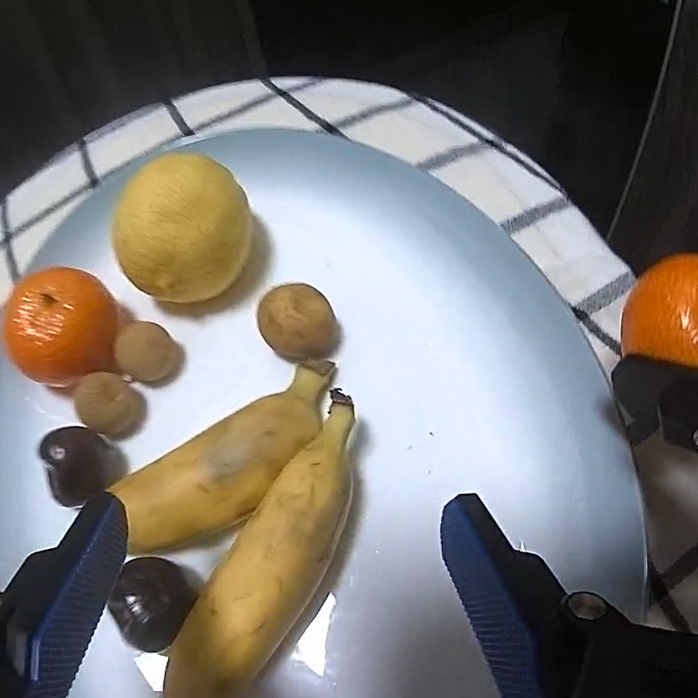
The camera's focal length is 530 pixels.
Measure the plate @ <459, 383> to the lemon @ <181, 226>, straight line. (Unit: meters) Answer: Going straight from the plate @ <459, 383> to the lemon @ <181, 226> covers 0.111 meters.
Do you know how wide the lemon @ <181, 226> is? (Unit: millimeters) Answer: For the lemon @ <181, 226>, the width is 54 millimeters.
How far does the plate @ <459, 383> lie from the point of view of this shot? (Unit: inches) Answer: The depth of the plate @ <459, 383> is 7.0 inches.
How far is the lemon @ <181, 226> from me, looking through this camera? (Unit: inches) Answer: From the lens, the lemon @ <181, 226> is about 7.0 inches away.
